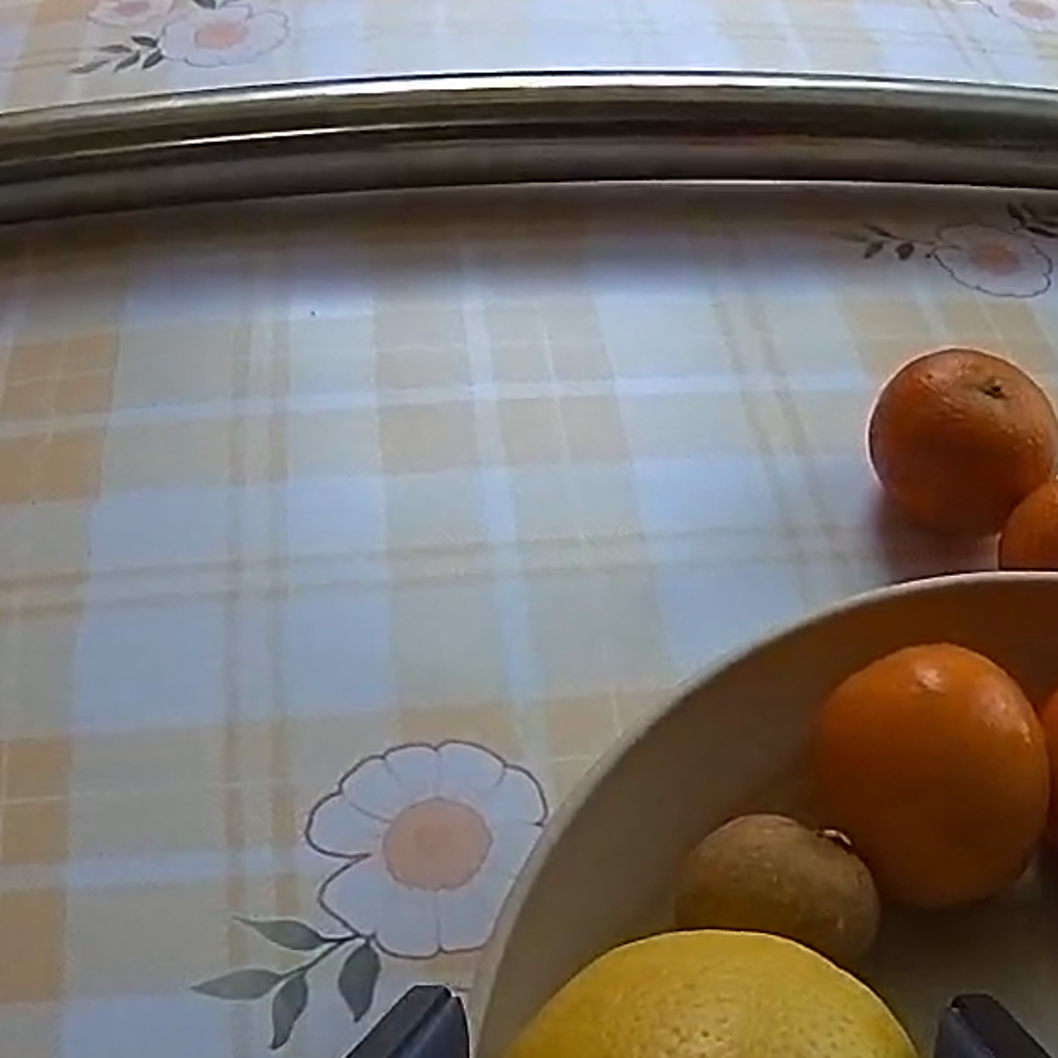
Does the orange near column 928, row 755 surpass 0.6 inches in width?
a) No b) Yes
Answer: b)
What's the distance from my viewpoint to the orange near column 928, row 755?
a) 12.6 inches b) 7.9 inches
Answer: b)
